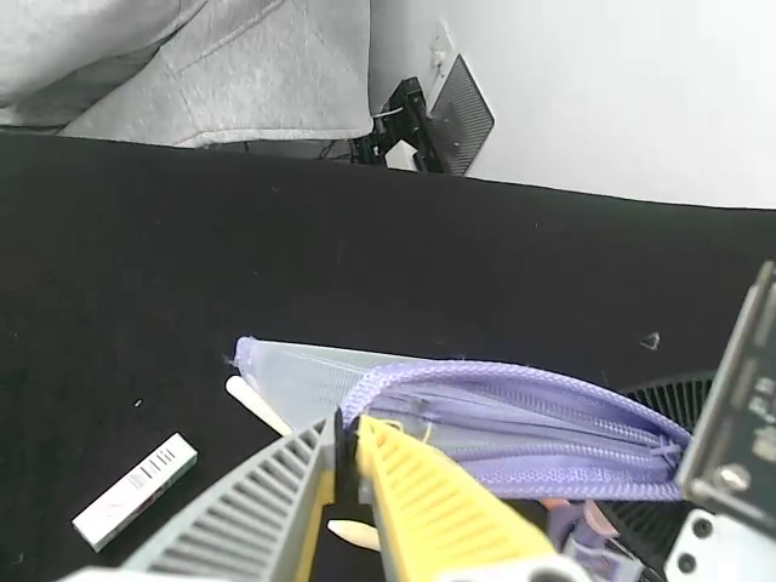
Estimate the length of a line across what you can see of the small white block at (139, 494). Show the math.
Physical size ≈ 1.9 cm
Edges: (123, 476), (149, 505)
Apparent size = √((149 - 123)² + (505 - 476)²) = 39 px
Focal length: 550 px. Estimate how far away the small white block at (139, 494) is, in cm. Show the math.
Depth = focal length × physical size / apparent size = 550 × 1.9 / 39 = 26.8 cm
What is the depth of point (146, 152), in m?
0.395
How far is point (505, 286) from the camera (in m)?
0.432
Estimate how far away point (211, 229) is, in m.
0.378
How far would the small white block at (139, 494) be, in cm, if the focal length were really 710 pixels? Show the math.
Depth = focal length × physical size / apparent size = 710 × 1.9 / 39 = 34.6 cm
